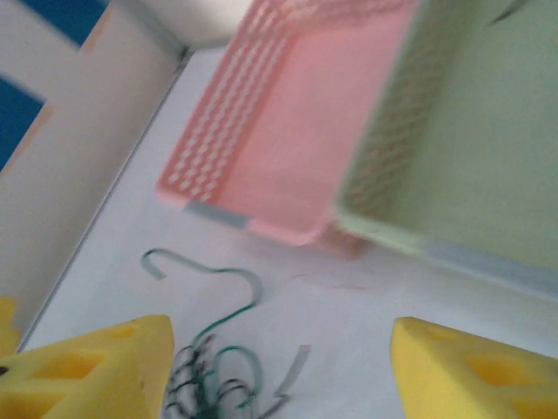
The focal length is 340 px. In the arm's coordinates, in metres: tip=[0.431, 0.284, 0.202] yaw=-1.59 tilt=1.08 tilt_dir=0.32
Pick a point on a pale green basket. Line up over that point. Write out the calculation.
Pale green basket: at (454, 169)
Where the gripper would land: (422, 373)
Offset right in the image ≈ 0.053 m
Offset up in the image ≈ 0.143 m
Image right, in the arm's axes = (cos(yaw), sin(yaw)) = (cos(-1.59), sin(-1.59)) = (-0.019, -1.000)
Image up, in the arm's axes = (-sin(yaw), cos(yaw)) = (1.000, -0.019)
Move = offset right * image right + offset up * image up = 0.053 * (-0.019, -1.000) + 0.143 * (1.000, -0.019) = (0.142, -0.056) m
Target = tip + move = (0.431, 0.284) + (0.142, -0.056) = (0.573, 0.228) m
Length of the move = sqrt(0.142^2 + (-0.056)^2) = 0.153 m
Lined up before the move (within 0.02 m)? 0.153 >= 0.02, so no
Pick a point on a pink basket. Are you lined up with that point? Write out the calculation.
Pink basket: at (262, 153)
Where the gripper would land: (422, 373)
Offset right in the image ≈ -0.133 m
Offset up in the image ≈ 0.237 m
Image right, in the arm's axes = (cos(yaw), sin(yaw)) = (cos(-1.59), sin(-1.59)) = (-0.019, -1.000)
Image up, in the arm's axes = (-sin(yaw), cos(yaw)) = (1.000, -0.019)
Move = offset right * image right + offset up * image up = -0.133 * (-0.019, -1.000) + 0.237 * (1.000, -0.019) = (0.240, 0.128) m
Target = tip + move = (0.431, 0.284) + (0.240, 0.128) = (0.671, 0.412) m
Length of the move = sqrt(0.240^2 + 0.128^2) = 0.272 m
Lined up (within 0.02 m)? 0.272 >= 0.02, so no
